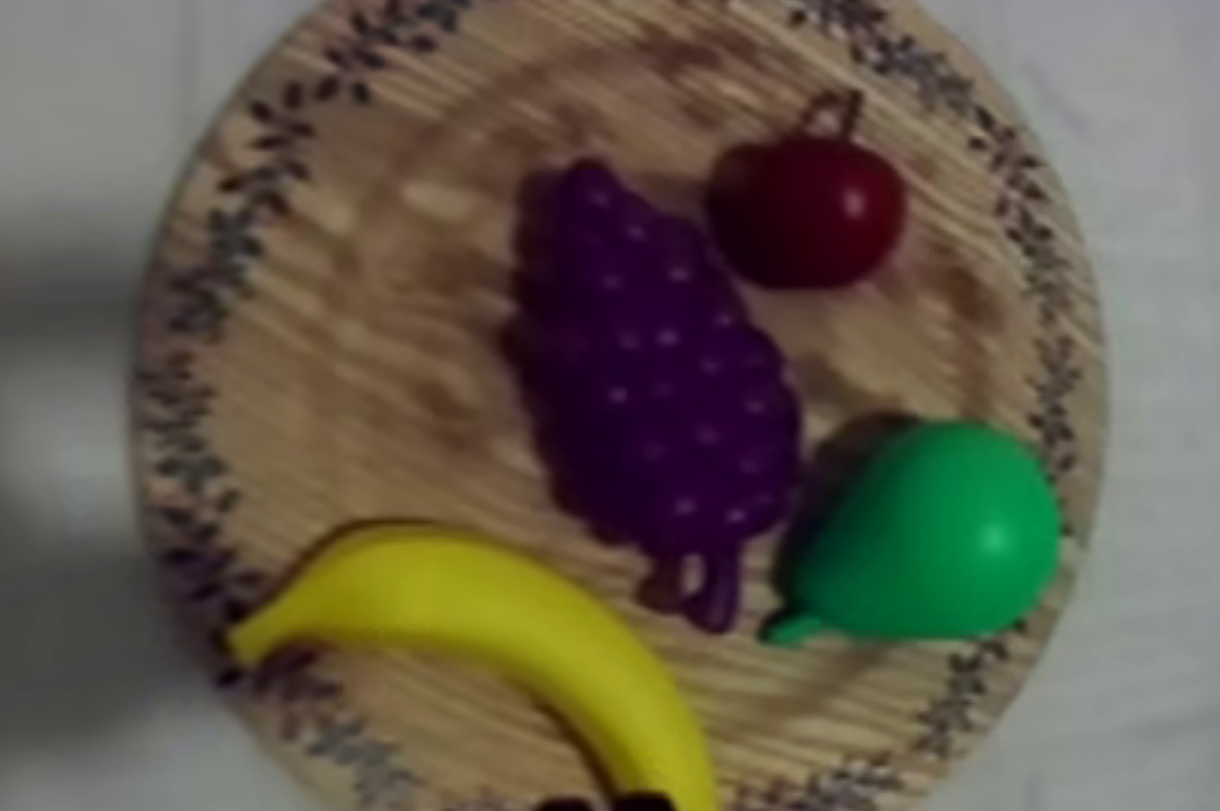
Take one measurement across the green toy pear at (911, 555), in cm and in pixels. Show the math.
Actual size ≈ 6.7 cm
Edge pixels: (909, 422), (913, 639)
Size in pixels = √((913 − 909)² + (639 − 422)²) = 217 px
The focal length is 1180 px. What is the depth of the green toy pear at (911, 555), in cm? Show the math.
Distance = focal length × actual size / size in pixels = 1180 × 6.7 / 217 = 36.4 cm
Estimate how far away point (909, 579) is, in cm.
33.8
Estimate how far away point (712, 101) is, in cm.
35.9
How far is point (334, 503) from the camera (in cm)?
34.3
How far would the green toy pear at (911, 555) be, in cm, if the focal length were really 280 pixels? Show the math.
Distance = focal length × actual size / size in pixels = 280 × 6.7 / 217 = 8.6 cm
